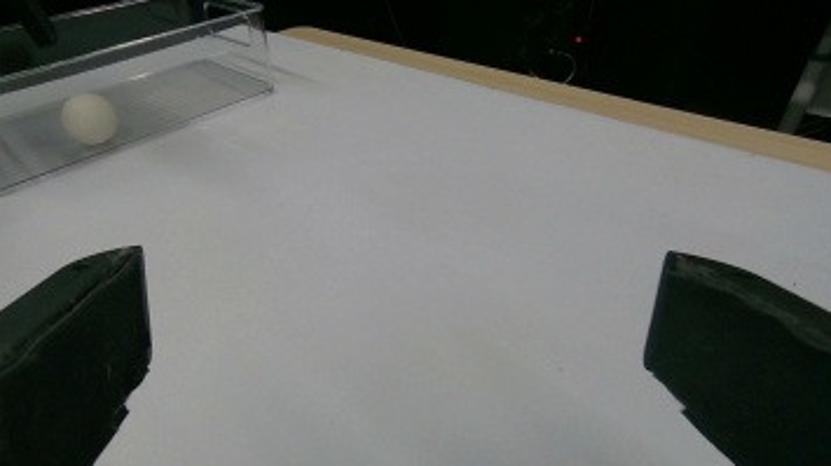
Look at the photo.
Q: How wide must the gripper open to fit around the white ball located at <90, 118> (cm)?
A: 4.2cm
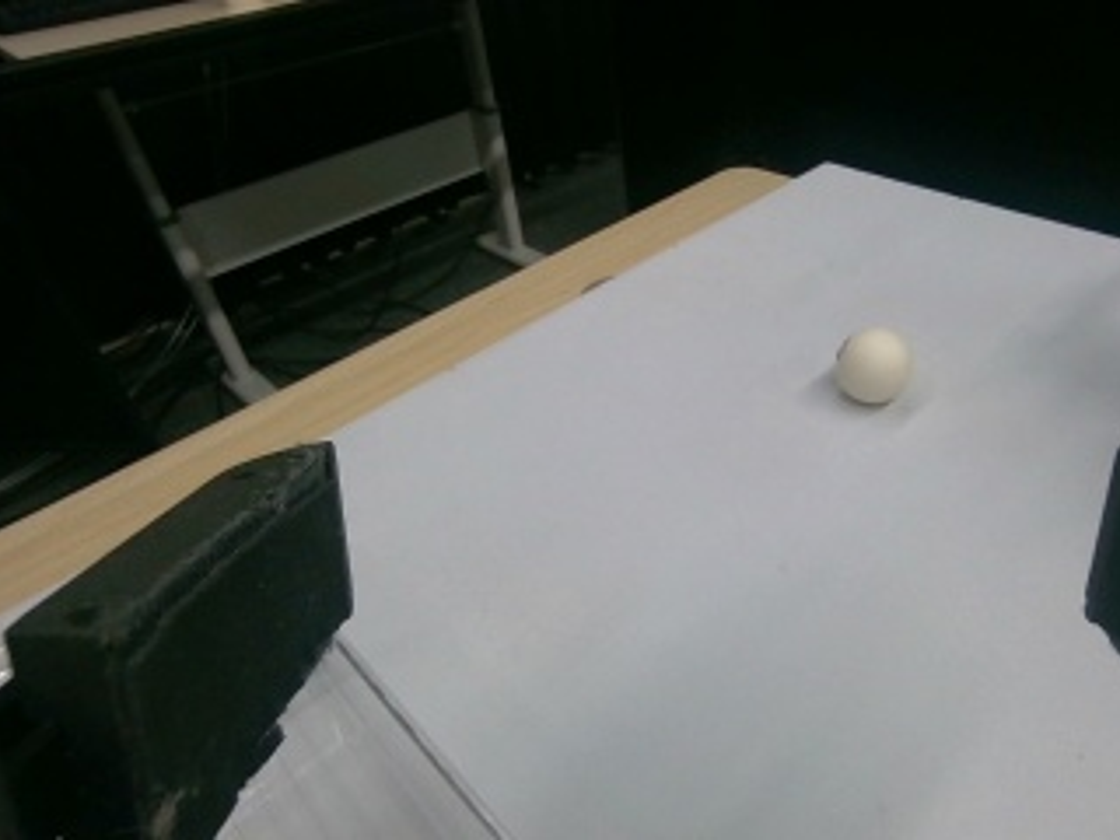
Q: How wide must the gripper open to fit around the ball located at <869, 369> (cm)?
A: 3.9cm
